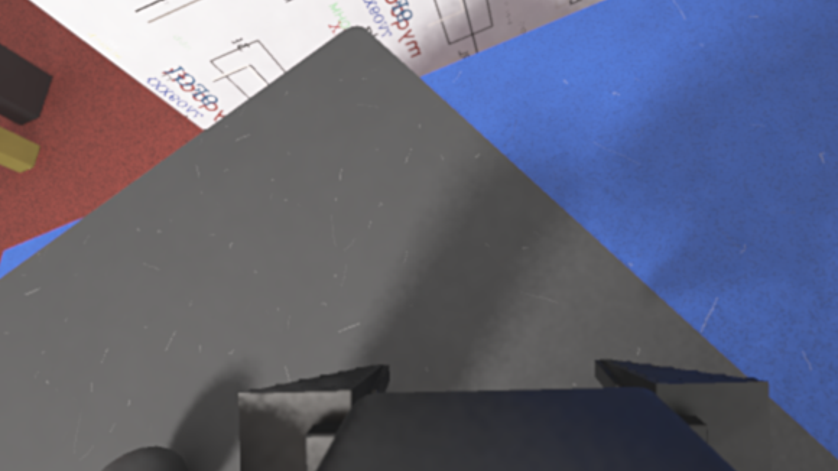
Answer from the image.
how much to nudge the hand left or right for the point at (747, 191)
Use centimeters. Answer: right: 13 cm
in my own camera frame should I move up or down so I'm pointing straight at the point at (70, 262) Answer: up
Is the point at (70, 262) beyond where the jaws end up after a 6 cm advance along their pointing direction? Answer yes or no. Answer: yes
